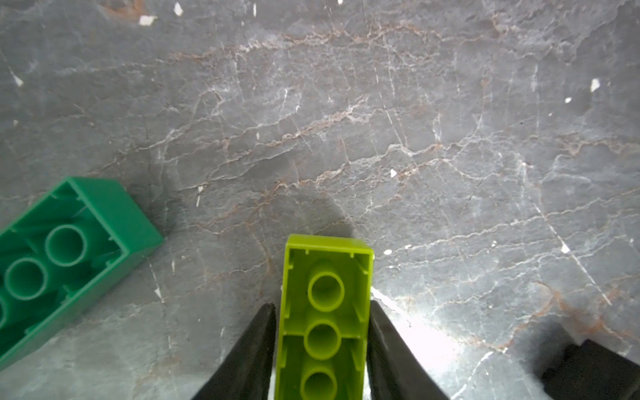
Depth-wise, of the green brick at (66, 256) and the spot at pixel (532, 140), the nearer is the green brick at (66, 256).
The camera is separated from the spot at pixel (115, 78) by 4 inches.
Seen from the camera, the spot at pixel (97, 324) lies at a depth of 4 inches.
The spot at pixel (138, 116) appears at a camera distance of 4 inches.
